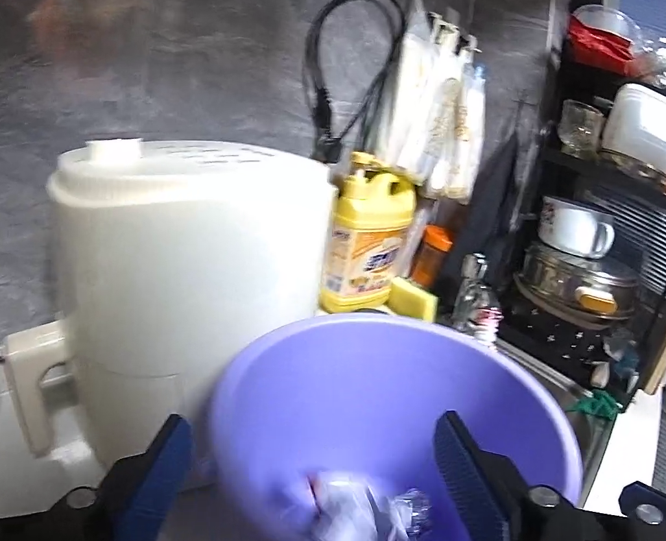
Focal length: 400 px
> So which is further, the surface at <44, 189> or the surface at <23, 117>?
the surface at <44, 189>
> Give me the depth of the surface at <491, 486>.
2.9 inches
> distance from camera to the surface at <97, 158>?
8.5 inches
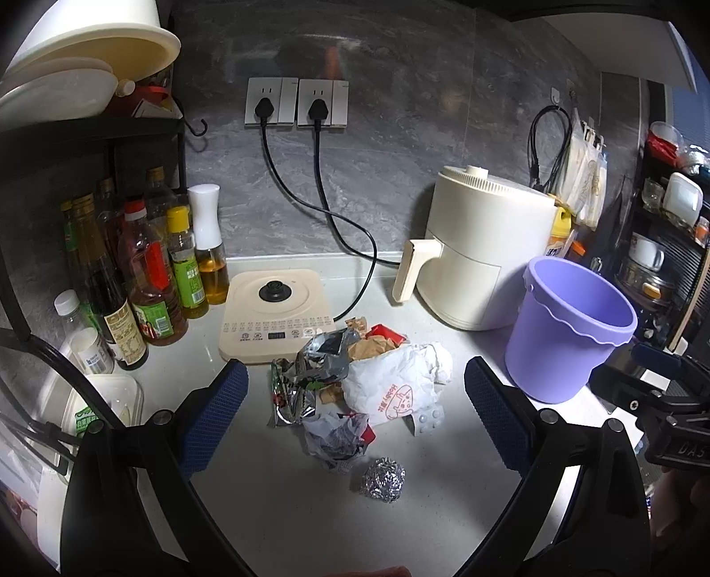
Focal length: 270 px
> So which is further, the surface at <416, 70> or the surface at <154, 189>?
the surface at <416, 70>
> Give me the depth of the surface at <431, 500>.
8.2 inches
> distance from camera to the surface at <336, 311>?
18.7 inches
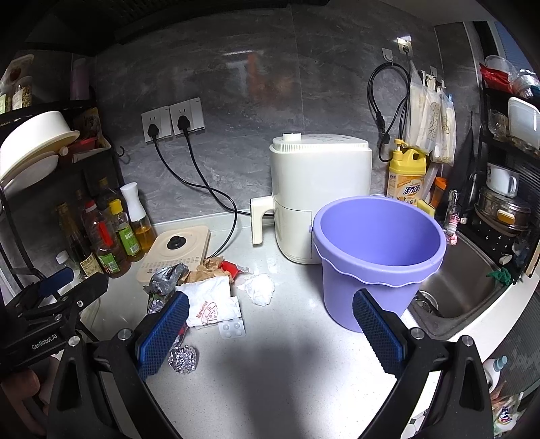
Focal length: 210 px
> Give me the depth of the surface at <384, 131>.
19.5 inches
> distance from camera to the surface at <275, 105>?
18.5 inches
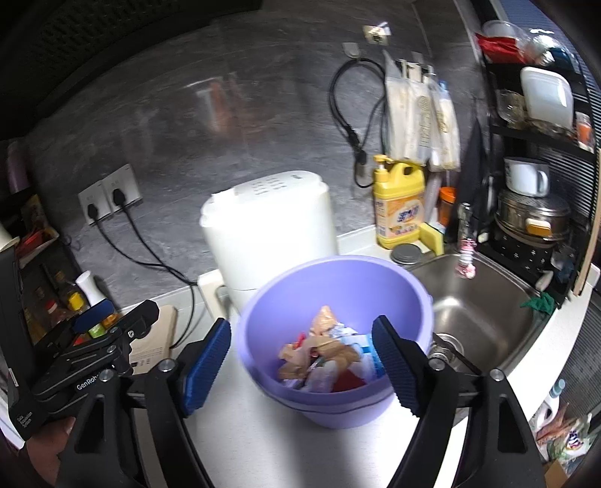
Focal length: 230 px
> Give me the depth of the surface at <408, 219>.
21.4 inches
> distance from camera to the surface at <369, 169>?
20.9 inches
